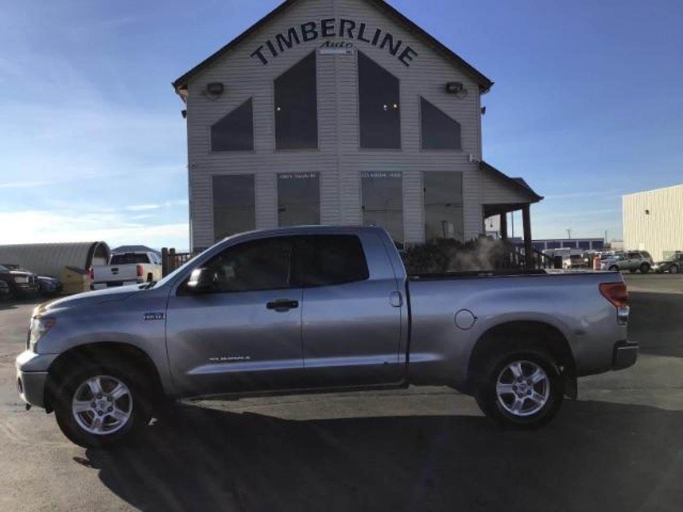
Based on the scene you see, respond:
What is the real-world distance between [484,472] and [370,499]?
98cm

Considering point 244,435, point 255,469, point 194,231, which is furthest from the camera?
point 194,231

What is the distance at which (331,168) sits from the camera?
16891mm

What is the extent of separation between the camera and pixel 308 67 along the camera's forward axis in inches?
678

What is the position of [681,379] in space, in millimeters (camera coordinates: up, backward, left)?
(-1564, -7766, -4318)

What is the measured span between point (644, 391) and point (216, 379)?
5030mm

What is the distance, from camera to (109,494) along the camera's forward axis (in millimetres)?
4328

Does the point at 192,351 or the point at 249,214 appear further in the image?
the point at 249,214

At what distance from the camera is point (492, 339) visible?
5.56m

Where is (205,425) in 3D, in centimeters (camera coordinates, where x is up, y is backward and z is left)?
(-169, -610, 136)

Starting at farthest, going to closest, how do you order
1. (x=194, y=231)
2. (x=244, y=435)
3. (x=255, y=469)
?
1. (x=194, y=231)
2. (x=244, y=435)
3. (x=255, y=469)

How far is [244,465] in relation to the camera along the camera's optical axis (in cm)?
486

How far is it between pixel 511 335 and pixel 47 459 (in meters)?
4.17

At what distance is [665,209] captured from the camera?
5425cm

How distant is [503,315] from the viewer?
548 centimetres

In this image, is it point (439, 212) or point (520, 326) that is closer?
point (520, 326)

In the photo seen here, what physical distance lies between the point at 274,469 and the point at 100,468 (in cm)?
139

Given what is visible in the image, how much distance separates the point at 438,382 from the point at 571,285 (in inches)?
59.8

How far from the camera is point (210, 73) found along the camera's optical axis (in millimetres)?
17047

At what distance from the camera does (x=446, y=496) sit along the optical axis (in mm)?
4176

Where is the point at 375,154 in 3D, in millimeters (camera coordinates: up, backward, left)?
(2837, -17125, -950)

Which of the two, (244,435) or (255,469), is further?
(244,435)

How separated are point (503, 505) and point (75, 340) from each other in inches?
141
